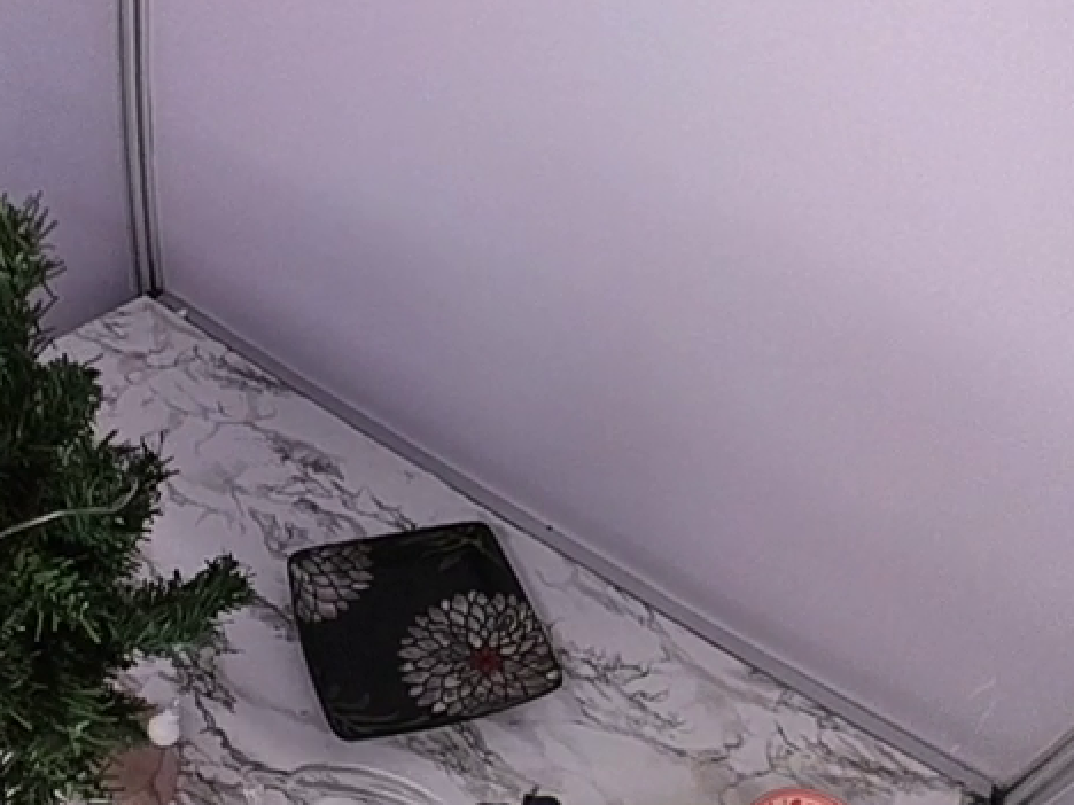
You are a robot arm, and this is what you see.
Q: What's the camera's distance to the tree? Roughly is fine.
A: 0.28 m
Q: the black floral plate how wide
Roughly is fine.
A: 0.20 m
